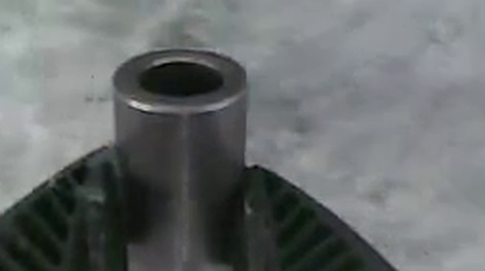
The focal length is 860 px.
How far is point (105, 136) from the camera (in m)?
0.139
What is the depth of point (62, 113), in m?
0.139
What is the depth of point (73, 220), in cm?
11.2
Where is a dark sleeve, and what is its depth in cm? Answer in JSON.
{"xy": [176, 136], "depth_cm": 11.2}
